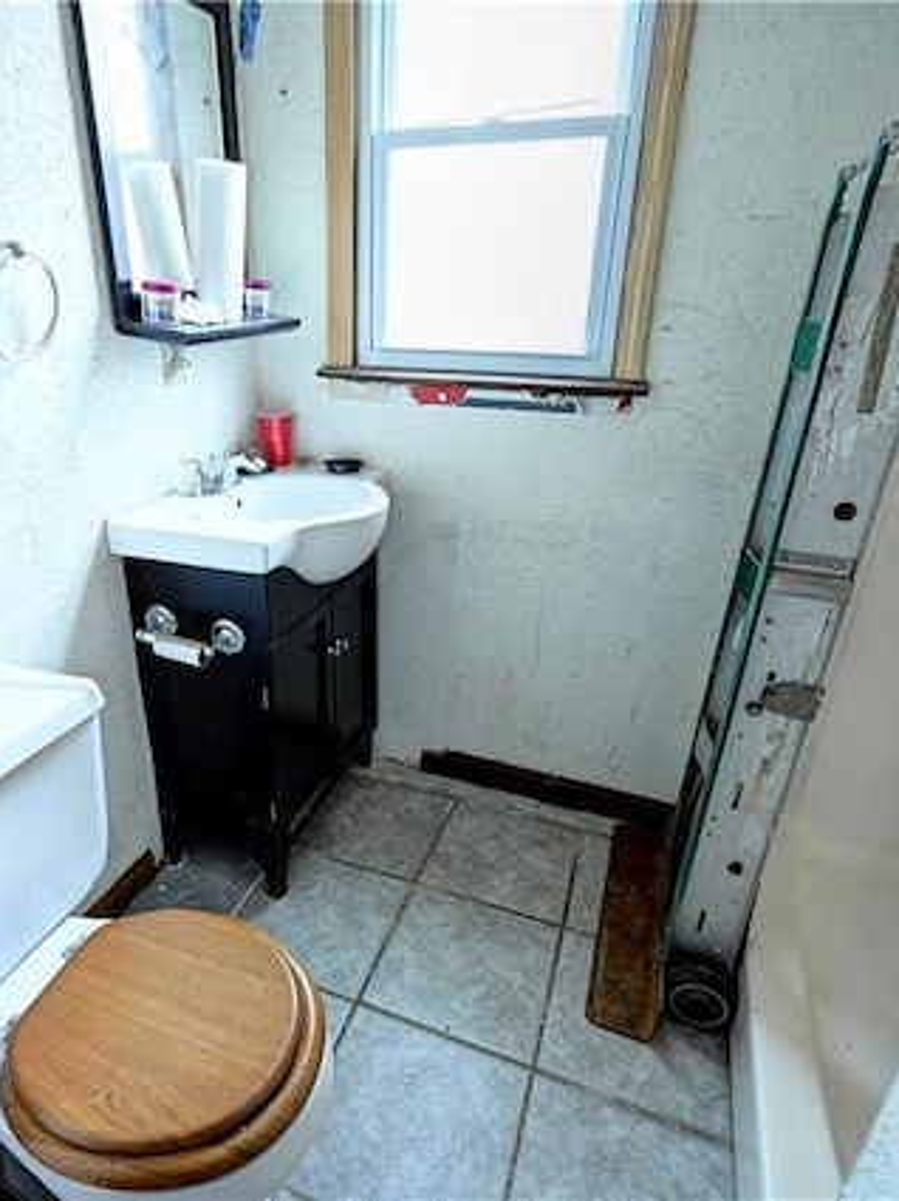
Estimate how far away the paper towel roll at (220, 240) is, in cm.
140.8
